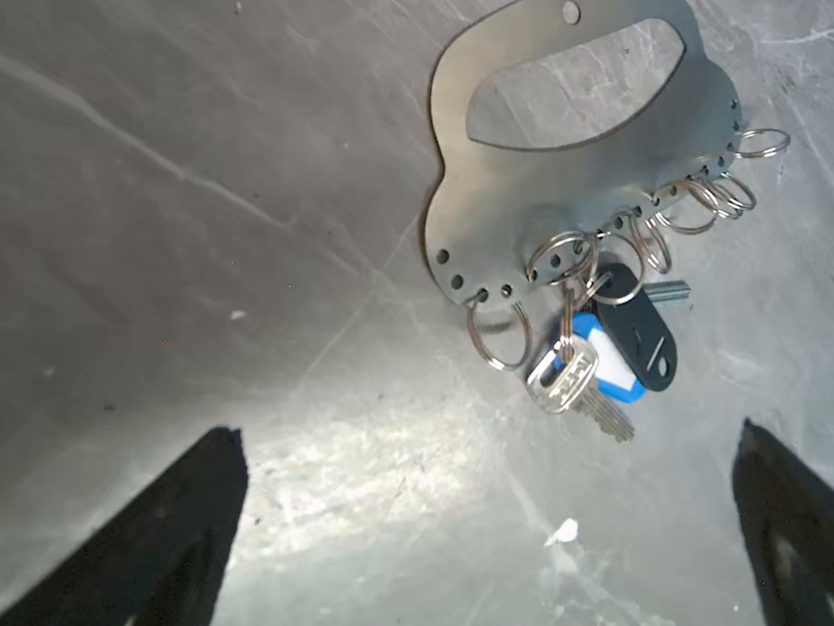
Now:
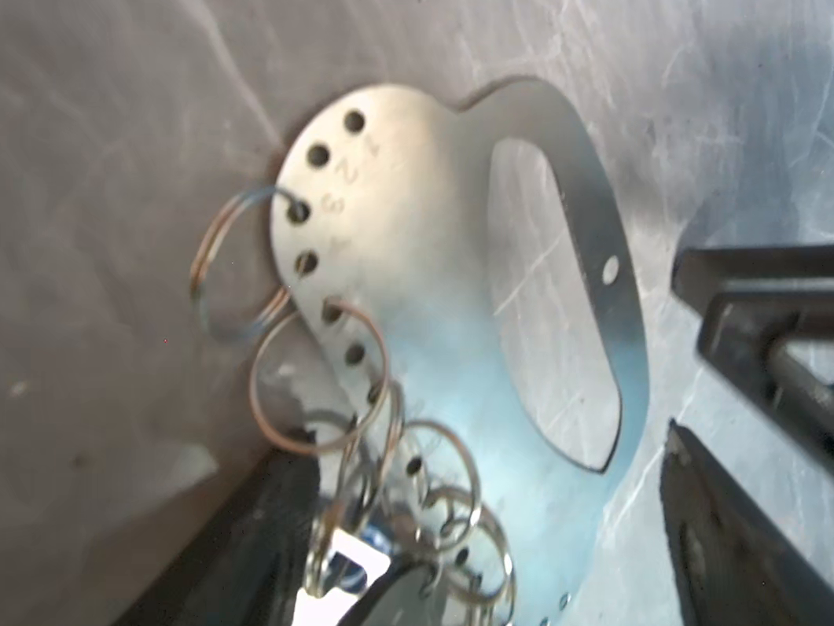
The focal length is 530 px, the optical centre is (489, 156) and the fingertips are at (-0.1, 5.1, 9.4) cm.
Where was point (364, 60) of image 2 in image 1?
[208, 77]
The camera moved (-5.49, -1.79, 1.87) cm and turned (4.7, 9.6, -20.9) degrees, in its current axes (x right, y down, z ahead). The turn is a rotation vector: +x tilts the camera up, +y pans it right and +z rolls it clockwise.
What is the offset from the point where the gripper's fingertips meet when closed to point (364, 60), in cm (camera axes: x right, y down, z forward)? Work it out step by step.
In image 1: (208, 77)
Lens distortion: small
Without the rotation = (208, 77) rotated by (-4.7, -9.6, 20.9) degrees = (136, -6)
Disparity in x = 136 - 364 = -228 px
Pixels from centre = 136 - 489 = -353 px
Depth = (focal length * move right - pixels from centre * move ahead) / disparity = (530 * (-5.49) - (-353) * 1.87) / (-228) = (-2909.7 - (-660.11)) / (-228) = -2249.59 / (-228) = 9.9 cm
Right of the camera = (x - centre x) * depth / focal length = (364 - 489) * 9.9 / 530 = -2.3 cm
Down from the camera = (y - centre y) * depth / focal length = (60 - 156) * 9.9 / 530 = -1.8 cm
From the fingertips = (right, down, depth) - fingertips = (-2.3, -1.8, 9.9) - (-0.1, 5.1, 9.4) = (-2.2, -6.9, 0.5) cm
Would the fingertips close on that exact spot? no
